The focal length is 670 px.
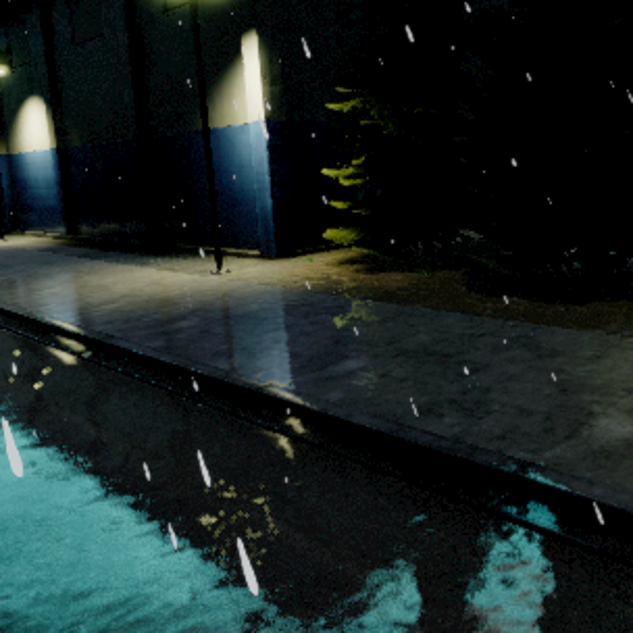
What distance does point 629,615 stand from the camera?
522 cm

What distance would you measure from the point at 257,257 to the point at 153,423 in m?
16.4

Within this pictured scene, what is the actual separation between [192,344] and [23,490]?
207 inches

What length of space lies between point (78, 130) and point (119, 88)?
5.82m

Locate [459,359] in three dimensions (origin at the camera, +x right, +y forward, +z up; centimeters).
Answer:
(245, 1117, -71)

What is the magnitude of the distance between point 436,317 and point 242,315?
4.72m

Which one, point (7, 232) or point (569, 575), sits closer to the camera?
point (569, 575)

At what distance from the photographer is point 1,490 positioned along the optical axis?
9321 millimetres

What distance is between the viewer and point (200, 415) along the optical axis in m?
10.9

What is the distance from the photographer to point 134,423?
11.0 metres

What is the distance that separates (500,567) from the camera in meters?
6.10

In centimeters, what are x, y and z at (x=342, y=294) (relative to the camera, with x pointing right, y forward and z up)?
(82, 1826, 63)

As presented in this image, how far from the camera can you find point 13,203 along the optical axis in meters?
49.1

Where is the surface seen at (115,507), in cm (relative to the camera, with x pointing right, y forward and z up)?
(-212, 843, -207)

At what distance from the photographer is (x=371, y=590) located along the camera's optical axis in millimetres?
6139

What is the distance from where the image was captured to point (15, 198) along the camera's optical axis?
48729mm

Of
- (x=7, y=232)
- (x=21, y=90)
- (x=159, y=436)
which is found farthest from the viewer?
(x=7, y=232)

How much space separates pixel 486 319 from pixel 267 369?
15.1 feet

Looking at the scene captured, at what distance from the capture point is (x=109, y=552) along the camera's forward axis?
7.49m

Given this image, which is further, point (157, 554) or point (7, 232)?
point (7, 232)

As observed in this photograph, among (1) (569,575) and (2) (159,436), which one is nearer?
(1) (569,575)

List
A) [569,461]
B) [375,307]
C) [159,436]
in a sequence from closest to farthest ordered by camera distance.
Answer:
[569,461]
[159,436]
[375,307]

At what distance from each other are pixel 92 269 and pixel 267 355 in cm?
1562
